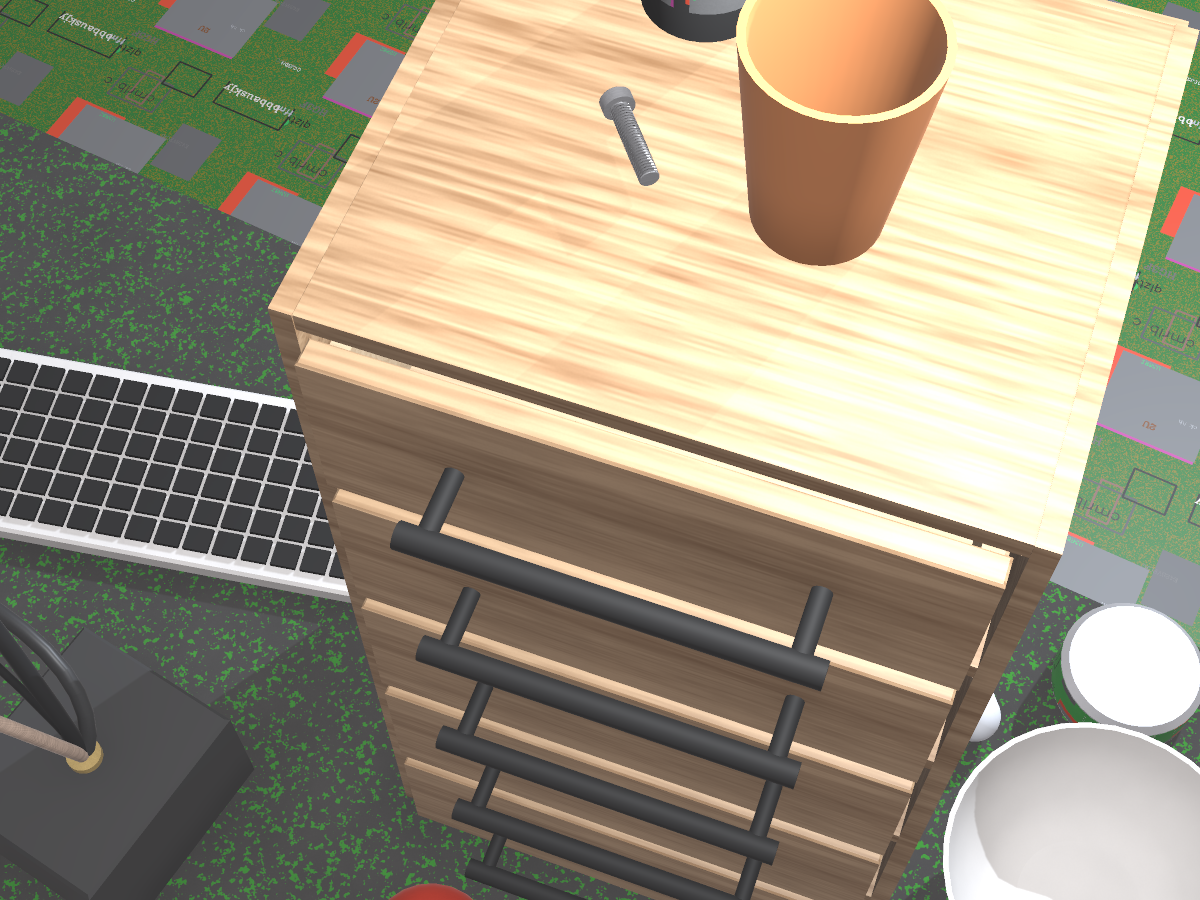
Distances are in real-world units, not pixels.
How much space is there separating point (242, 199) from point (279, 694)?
4.056 feet

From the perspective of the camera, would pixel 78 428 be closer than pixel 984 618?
No

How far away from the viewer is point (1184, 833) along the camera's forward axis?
1026mm

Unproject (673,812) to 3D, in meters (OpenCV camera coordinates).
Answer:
(0.032, 0.159, 0.790)

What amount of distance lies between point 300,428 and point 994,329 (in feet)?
2.111

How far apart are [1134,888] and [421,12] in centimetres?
166.3

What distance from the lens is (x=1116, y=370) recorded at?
6.873ft

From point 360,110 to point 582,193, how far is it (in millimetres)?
1703

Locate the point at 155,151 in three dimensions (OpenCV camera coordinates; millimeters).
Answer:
(-556, -373, 2255)

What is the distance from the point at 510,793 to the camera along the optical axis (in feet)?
3.159

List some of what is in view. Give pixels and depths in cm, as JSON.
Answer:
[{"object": "can", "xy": [1128, 671], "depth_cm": 106.5}, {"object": "keyboard", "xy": [162, 475], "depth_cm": 115.2}]

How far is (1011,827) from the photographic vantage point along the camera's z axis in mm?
1042

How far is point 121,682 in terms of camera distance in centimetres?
101.0

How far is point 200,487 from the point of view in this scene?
115.1cm

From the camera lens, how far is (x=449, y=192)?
646mm

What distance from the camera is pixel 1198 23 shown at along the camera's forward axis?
2361 millimetres

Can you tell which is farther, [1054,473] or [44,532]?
[44,532]
